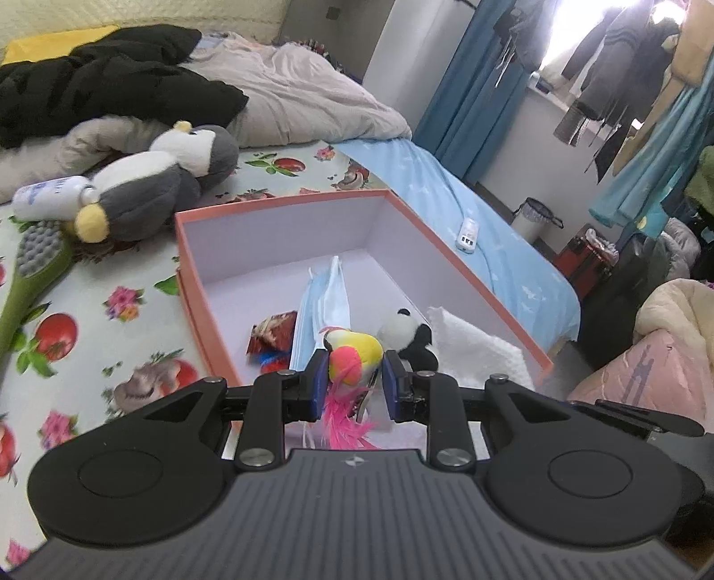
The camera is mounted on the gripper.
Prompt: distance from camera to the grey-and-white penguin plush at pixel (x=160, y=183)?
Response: Estimated at 38.0 cm.

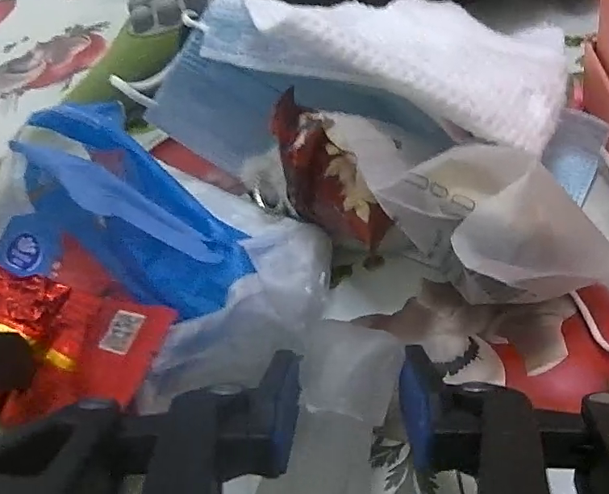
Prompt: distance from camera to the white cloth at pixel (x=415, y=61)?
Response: Estimated at 19.9 cm.

